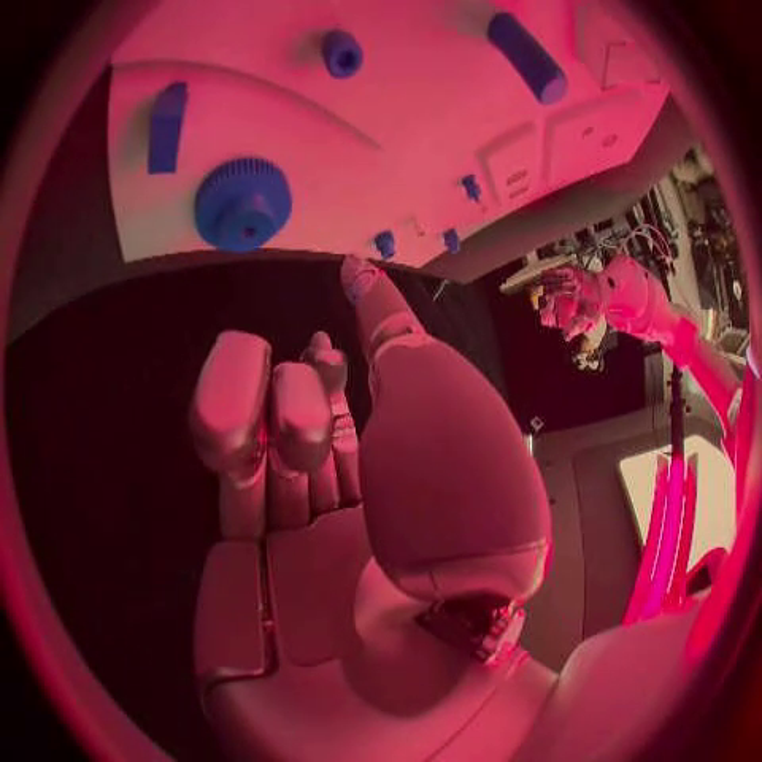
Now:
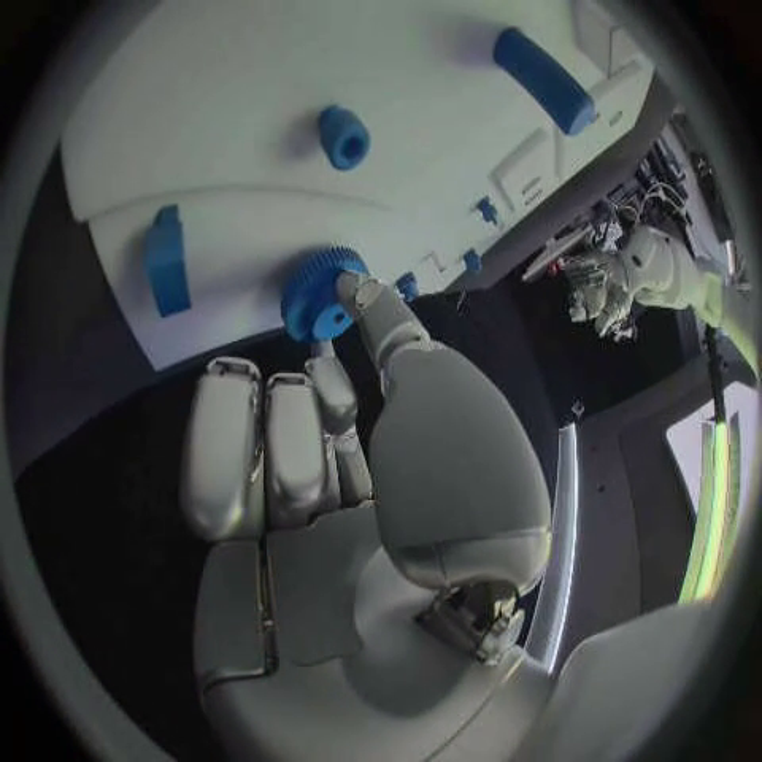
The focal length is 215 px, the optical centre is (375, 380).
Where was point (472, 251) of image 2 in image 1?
[453, 231]
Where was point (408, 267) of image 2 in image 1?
[388, 224]
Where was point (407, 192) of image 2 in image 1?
[395, 138]
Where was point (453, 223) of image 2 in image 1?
[437, 190]
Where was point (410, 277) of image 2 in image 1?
[388, 235]
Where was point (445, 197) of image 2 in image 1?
[431, 159]
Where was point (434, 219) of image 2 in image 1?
[418, 179]
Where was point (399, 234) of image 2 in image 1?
[382, 182]
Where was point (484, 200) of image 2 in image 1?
[469, 178]
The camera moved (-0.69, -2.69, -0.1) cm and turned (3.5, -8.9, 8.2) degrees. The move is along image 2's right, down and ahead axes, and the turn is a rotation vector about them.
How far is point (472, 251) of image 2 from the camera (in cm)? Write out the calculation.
Match in image 1: (453, 231)
Lens distortion: too large to triangulate
Estimated depth ≈ 24.6 cm
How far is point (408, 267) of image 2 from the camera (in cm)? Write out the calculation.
Match in image 1: (388, 224)
Lens distortion: too large to triangulate
Estimated depth ≈ 20.5 cm
